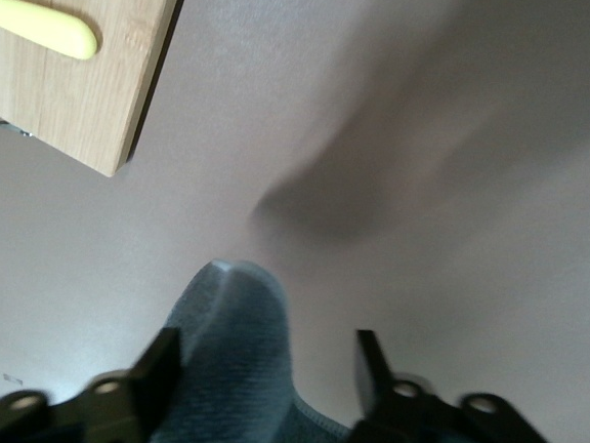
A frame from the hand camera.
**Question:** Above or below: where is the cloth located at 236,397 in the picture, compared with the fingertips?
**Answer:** Below

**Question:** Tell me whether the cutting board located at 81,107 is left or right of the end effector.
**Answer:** Left

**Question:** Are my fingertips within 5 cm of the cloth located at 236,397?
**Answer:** Yes

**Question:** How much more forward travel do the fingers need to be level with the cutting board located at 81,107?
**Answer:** 0.088 m

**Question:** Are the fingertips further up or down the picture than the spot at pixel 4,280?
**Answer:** Down

